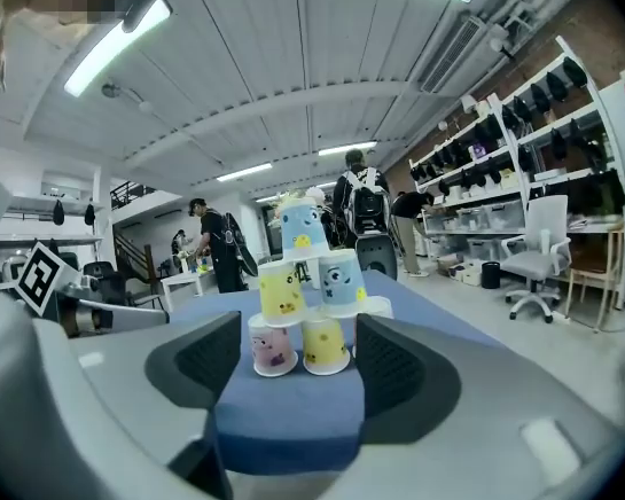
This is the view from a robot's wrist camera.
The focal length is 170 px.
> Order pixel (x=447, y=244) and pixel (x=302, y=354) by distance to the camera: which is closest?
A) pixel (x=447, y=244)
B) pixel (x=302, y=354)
B
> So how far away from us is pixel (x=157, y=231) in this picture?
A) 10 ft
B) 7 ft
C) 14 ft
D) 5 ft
C
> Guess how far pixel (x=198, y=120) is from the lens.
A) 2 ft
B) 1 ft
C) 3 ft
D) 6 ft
D
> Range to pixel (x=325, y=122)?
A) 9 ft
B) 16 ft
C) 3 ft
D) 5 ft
A
